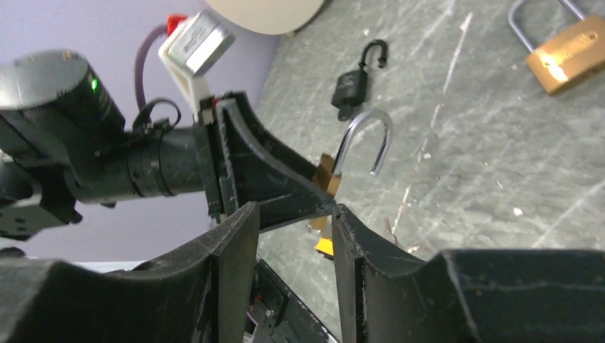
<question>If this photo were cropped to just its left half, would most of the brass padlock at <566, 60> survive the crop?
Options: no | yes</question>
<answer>no</answer>
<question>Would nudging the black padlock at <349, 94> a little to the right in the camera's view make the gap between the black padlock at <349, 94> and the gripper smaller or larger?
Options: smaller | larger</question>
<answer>larger</answer>
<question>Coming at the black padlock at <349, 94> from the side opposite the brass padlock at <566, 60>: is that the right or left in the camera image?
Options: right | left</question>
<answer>left</answer>
